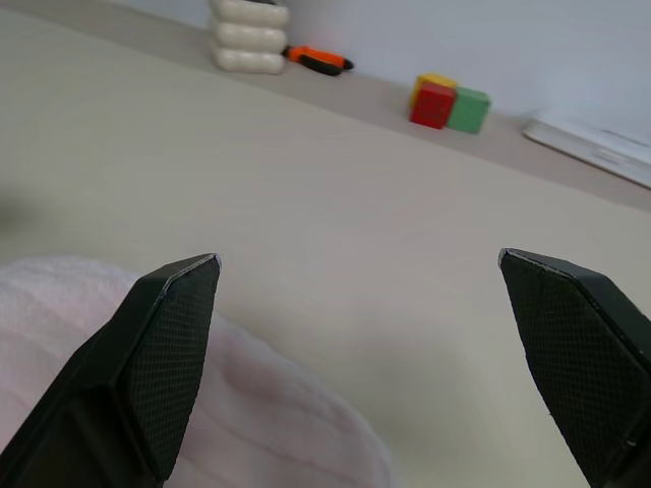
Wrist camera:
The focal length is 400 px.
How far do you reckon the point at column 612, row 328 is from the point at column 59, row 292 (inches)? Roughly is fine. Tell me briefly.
About 7 inches.
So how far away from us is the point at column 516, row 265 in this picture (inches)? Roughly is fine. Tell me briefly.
Estimated at 4 inches.
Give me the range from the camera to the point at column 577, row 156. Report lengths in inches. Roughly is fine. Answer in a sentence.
That's 18 inches.
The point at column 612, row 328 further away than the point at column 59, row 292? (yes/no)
no
